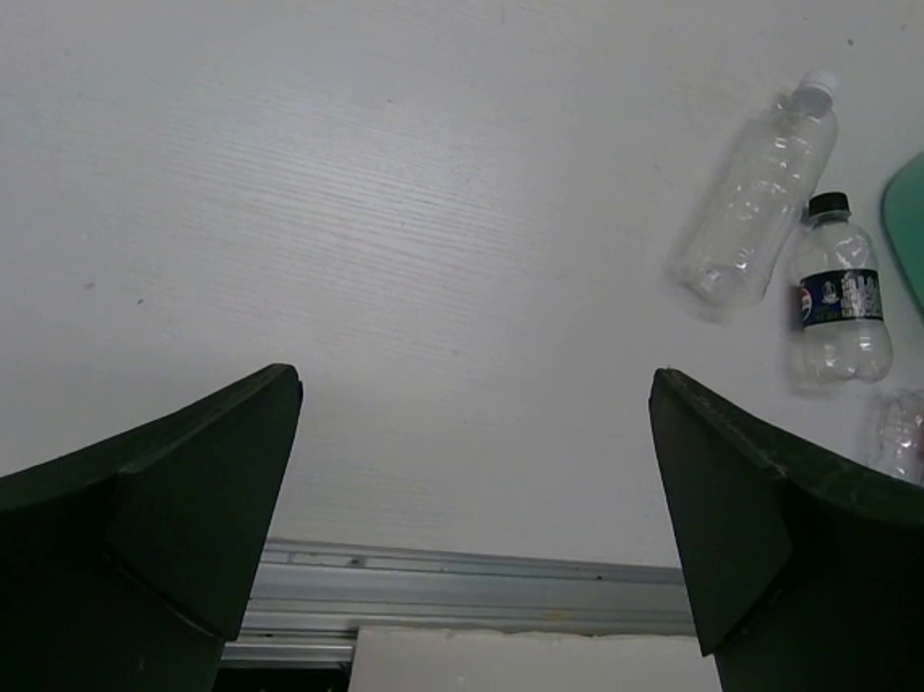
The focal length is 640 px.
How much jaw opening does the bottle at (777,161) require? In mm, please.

62 millimeters

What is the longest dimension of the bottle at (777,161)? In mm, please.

210 millimeters

